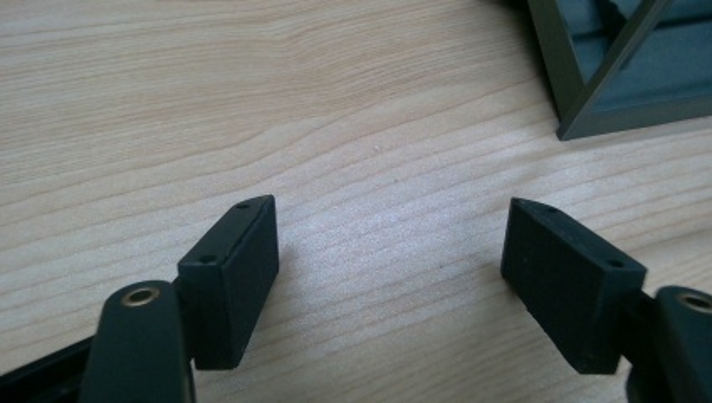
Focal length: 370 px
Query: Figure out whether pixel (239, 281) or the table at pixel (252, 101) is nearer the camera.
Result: Pixel (239, 281) sits closer.
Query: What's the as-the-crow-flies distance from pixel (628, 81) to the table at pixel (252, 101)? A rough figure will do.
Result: Close to 5 inches.
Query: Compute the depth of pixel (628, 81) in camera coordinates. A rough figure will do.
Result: The camera is 5 inches from pixel (628, 81).
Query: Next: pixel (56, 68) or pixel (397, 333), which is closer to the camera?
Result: Pixel (397, 333) is nearer.
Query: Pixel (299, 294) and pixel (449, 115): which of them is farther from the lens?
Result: It's pixel (449, 115).
